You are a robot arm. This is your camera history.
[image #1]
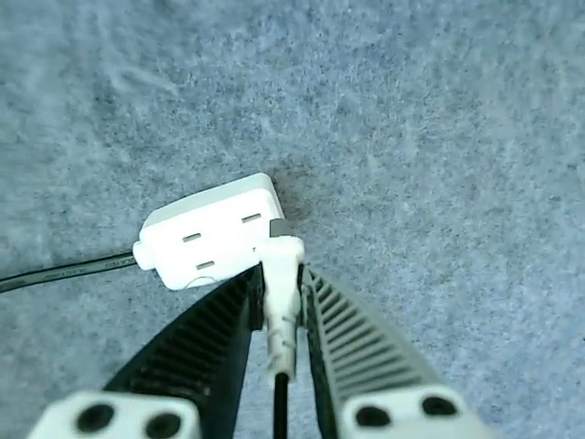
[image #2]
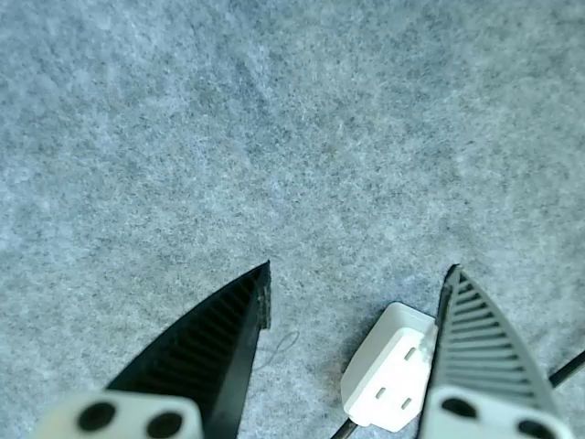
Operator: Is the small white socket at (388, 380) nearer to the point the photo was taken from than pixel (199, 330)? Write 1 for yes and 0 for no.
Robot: 0
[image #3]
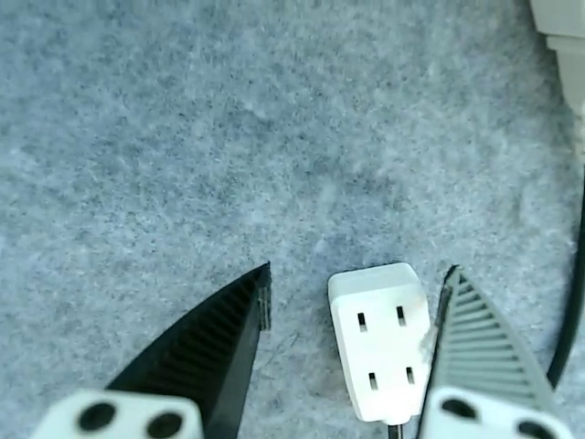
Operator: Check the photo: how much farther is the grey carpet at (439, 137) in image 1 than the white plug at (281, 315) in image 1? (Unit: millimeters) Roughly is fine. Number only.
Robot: 38
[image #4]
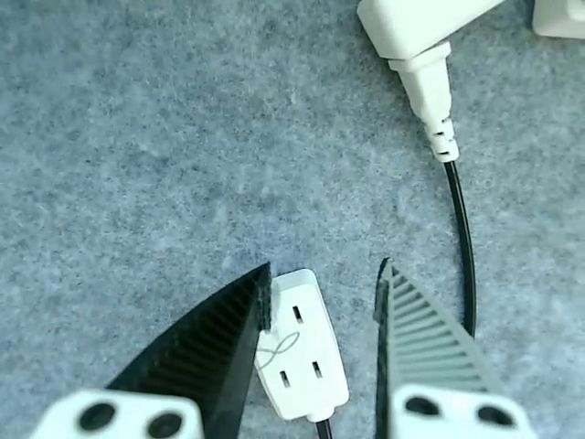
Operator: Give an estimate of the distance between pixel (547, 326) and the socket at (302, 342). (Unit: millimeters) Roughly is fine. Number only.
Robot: 106
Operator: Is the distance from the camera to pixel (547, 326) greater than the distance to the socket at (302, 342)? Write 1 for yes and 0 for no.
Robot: 1
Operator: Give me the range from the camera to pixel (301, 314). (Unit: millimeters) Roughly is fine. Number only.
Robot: 142
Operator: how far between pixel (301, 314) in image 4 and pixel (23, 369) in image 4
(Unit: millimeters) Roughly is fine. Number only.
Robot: 110
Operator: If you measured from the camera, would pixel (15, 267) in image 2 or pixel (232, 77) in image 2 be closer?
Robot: pixel (232, 77) in image 2
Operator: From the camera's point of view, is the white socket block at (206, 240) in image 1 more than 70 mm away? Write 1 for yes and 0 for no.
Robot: 1
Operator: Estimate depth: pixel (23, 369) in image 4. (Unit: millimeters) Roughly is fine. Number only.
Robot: 157
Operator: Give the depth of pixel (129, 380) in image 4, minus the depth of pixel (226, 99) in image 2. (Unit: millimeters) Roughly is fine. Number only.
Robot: -50
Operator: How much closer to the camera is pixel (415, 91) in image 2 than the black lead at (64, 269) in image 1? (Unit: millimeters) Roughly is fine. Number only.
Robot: 33
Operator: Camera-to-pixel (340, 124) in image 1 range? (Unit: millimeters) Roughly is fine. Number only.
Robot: 150
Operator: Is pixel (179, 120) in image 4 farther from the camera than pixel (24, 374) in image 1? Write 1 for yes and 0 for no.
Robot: 0
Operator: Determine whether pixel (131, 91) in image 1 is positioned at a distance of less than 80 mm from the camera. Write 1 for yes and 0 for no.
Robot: 0
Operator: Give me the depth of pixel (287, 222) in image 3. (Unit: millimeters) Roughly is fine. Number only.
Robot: 135
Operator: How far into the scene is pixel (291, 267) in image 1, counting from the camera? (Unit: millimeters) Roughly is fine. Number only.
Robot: 126
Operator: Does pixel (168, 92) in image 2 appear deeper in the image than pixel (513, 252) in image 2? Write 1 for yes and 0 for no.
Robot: 0
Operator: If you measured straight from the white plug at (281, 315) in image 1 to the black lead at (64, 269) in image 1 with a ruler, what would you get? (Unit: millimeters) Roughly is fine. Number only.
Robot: 100
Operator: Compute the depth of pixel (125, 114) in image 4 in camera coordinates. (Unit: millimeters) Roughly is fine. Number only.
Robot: 141
